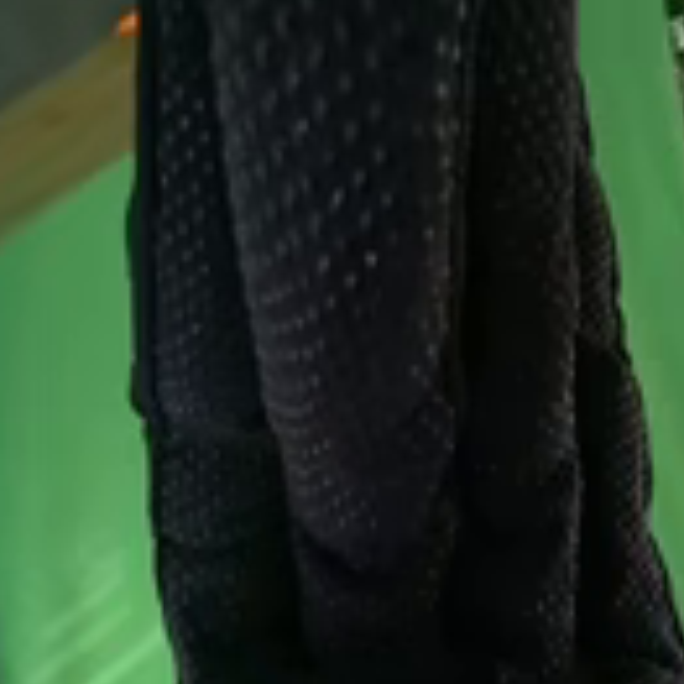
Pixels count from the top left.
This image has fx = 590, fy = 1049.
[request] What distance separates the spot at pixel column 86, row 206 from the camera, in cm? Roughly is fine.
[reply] about 125 centimeters
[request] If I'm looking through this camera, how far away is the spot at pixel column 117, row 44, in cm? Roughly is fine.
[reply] about 29 centimeters
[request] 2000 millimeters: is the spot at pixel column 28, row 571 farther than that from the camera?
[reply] no
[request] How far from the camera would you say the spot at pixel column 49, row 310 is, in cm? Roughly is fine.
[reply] about 125 centimeters
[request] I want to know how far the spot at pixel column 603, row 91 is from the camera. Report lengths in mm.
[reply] about 1185 millimeters
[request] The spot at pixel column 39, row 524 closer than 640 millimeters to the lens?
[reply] no
